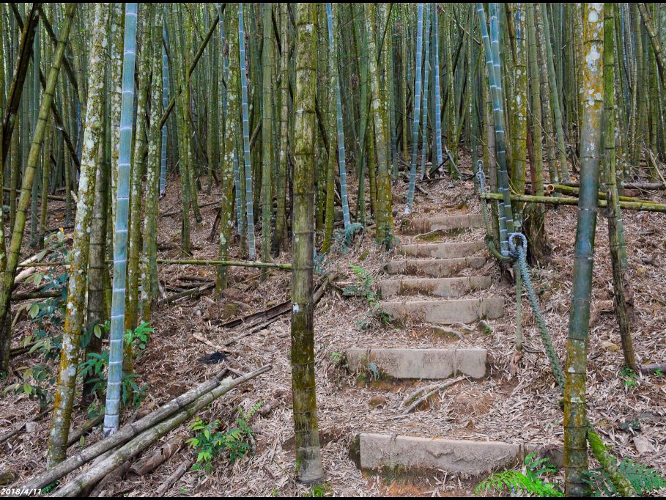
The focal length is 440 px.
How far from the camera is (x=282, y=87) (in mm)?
3798

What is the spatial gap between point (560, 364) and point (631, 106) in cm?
328

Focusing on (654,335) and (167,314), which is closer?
(654,335)

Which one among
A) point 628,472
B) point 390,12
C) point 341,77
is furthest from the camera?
point 341,77

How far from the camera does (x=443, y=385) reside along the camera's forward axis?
8.33 ft

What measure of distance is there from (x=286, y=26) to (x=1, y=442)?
342cm

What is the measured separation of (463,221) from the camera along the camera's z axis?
436 centimetres

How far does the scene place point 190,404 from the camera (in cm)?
242

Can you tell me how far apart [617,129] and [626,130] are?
2.36 ft

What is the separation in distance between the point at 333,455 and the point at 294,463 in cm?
22

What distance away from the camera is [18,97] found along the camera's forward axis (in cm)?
273

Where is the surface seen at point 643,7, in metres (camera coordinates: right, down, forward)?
(1.94, -1.51, 2.72)

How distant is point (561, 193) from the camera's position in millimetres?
3784

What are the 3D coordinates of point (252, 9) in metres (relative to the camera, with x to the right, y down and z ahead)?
(-0.89, -2.64, 4.87)

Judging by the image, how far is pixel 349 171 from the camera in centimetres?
749

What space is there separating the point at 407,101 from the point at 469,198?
10.0 ft

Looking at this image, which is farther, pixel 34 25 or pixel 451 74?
pixel 451 74

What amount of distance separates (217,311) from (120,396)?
131cm

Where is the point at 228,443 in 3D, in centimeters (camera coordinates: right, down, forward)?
(-51, 95, 217)

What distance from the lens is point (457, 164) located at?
6630 mm

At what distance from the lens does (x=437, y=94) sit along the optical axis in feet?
18.9

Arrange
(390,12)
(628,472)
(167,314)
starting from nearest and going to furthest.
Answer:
(628,472) < (167,314) < (390,12)
